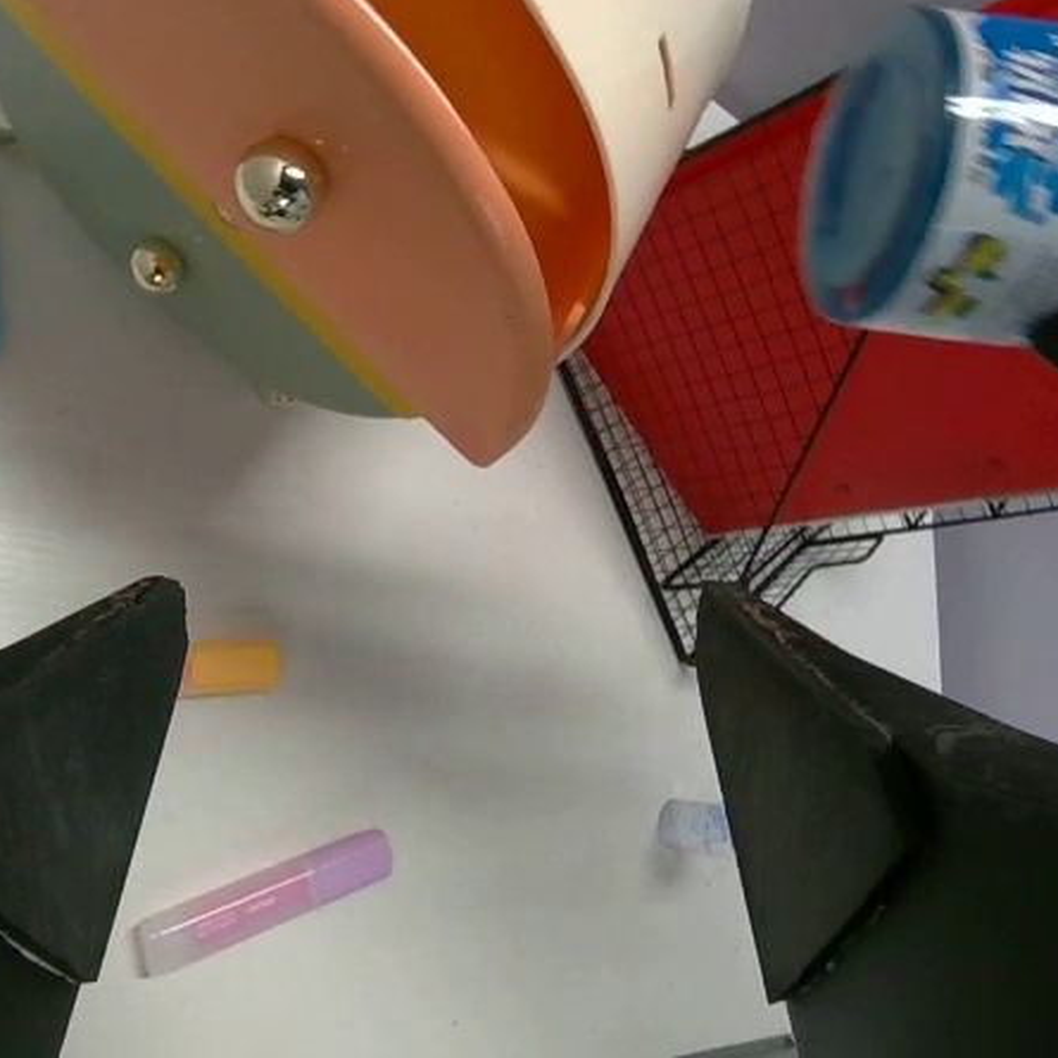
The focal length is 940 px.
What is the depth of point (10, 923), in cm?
9.6
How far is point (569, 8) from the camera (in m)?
0.24
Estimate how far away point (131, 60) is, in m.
0.23
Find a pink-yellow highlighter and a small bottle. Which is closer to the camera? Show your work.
Pink-yellow highlighter: pixel (215, 921), depth ≈ 39.1 cm
Small bottle: pixel (690, 826), depth ≈ 57.8 cm
Depths: 39.1 < 57.8
Closer: pink-yellow highlighter
